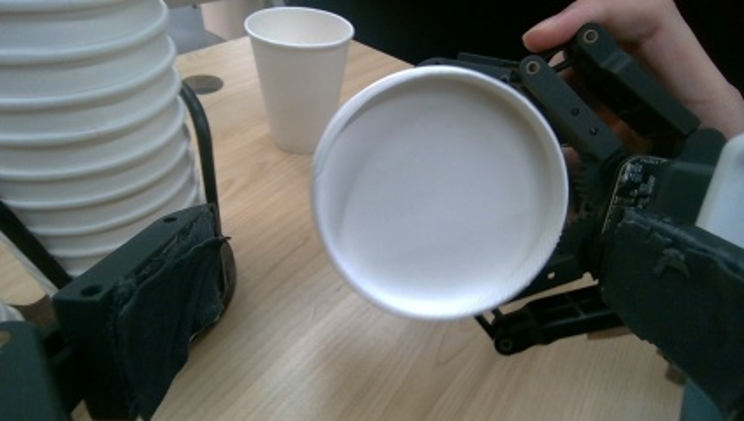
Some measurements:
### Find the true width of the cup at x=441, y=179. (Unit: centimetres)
Around 6.0cm.

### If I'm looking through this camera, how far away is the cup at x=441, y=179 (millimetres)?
Around 96mm.

